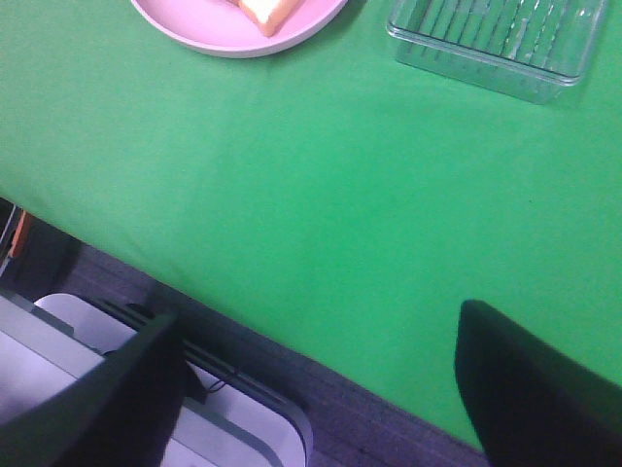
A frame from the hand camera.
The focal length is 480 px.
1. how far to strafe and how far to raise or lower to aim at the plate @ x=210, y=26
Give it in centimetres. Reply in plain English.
7.5 cm left and 7.4 cm up should do it.
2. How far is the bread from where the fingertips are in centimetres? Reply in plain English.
I estimate 31.8 cm.
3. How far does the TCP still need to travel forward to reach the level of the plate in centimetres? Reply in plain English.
32.5 cm from the fingertips.
